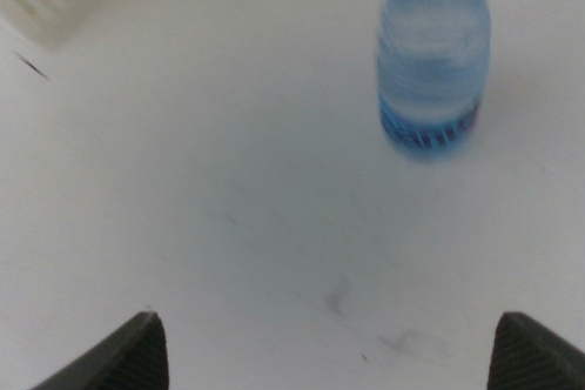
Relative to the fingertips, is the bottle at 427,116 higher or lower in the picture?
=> higher
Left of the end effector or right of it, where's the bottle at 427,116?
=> right
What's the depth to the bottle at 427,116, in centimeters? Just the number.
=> 31.0
